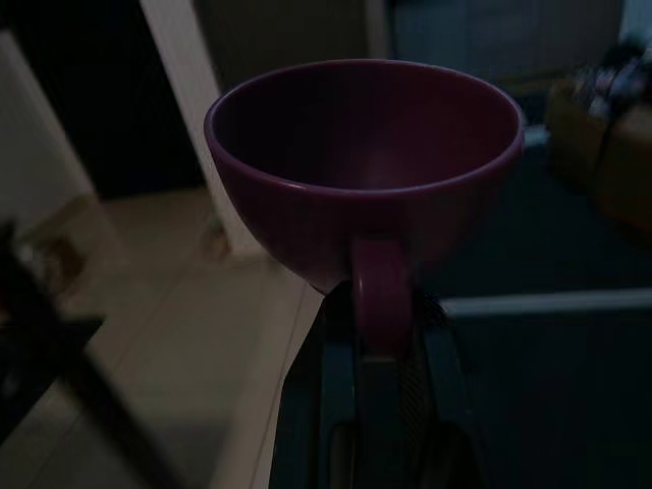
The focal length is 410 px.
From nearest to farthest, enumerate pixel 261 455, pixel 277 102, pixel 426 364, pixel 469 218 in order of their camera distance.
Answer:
1. pixel 426 364
2. pixel 469 218
3. pixel 277 102
4. pixel 261 455

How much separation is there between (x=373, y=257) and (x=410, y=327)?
0.052 feet

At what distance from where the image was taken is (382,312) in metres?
0.078

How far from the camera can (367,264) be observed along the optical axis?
84mm

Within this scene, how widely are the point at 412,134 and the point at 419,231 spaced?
8.3 centimetres

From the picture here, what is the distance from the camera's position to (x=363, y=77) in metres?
0.165

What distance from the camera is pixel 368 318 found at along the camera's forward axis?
0.256ft

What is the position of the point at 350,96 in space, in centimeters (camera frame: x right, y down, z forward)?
(1.0, -5.8, 16.8)

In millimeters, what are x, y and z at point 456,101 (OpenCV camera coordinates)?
(46, -49, 147)

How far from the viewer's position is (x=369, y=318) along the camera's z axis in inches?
3.07

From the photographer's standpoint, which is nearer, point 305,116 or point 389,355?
point 389,355

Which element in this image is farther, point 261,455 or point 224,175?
point 261,455

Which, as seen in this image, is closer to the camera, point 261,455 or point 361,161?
point 361,161

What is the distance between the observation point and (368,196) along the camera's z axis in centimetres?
8.5

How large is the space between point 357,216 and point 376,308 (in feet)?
0.068

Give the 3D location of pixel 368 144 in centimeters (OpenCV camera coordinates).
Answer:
(1.8, -4.0, 17.5)

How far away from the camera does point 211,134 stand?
0.368 ft

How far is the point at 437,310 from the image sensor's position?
3.25 inches

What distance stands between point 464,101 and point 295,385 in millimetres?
115

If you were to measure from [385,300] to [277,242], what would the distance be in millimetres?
42

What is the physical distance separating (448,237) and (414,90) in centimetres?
8.0

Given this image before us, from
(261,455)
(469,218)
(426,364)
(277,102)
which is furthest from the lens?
(261,455)

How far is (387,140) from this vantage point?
0.172 m
